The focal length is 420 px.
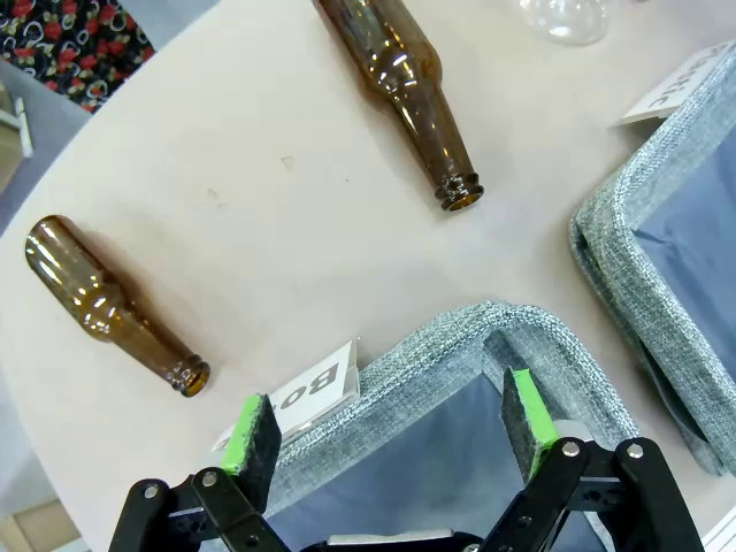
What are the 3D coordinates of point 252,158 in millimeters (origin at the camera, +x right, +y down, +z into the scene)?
(-82, -87, 277)

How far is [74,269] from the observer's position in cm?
24.2

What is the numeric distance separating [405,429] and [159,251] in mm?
214

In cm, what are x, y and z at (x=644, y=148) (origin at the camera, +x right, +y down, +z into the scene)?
(12.8, -6.2, 15.8)

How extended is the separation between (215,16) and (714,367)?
0.429 metres

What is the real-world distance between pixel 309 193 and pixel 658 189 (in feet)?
0.753

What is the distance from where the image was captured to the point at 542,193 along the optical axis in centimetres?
24.3

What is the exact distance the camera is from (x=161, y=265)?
0.281 m

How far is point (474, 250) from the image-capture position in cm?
24.6

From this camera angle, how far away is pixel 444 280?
9.75 inches

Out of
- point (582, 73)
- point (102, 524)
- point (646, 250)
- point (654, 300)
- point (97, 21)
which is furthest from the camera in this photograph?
point (97, 21)

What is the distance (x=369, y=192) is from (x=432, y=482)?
0.185 meters

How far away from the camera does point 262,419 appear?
126 mm

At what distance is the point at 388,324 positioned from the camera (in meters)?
0.251

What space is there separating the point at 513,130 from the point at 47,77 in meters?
1.090

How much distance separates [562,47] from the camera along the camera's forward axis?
9.81 inches

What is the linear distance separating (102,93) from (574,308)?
1231 millimetres

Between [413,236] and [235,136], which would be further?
[235,136]

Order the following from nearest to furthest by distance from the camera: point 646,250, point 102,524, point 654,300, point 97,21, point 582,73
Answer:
point 654,300 → point 646,250 → point 582,73 → point 102,524 → point 97,21

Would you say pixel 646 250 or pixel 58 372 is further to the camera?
pixel 58 372

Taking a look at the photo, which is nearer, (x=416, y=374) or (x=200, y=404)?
(x=416, y=374)

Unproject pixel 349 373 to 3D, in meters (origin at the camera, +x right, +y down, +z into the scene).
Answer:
(-0.010, 0.045, 0.201)

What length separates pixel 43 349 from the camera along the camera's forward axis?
11.73 inches
